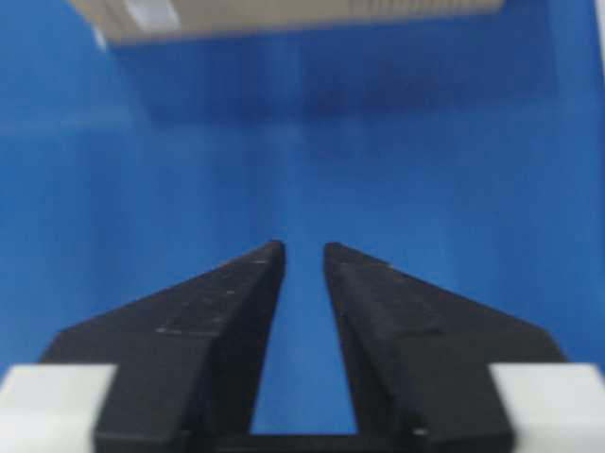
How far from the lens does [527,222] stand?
317 millimetres

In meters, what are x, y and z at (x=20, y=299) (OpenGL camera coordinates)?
(-0.145, -0.034, -0.319)

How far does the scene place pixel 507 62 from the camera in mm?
319

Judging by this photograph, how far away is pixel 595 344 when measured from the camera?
1.031 ft

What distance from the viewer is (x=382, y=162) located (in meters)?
0.32

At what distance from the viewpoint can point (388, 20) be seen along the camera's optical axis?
0.32 m

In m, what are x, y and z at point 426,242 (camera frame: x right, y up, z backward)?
(0.066, -0.003, -0.318)

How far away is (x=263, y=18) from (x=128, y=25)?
0.219 ft

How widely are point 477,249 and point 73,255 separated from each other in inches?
8.27

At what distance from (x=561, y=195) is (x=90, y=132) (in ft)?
0.81

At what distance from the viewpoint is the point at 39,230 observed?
32.0cm

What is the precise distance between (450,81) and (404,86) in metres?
0.02

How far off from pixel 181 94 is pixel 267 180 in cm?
6.3

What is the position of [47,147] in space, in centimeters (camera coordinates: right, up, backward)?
(-13.1, 4.6, -32.1)

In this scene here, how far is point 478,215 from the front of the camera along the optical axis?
31.8 centimetres

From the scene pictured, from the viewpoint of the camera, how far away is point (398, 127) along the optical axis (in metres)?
0.32

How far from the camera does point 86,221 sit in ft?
1.05

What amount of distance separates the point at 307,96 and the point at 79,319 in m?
0.17
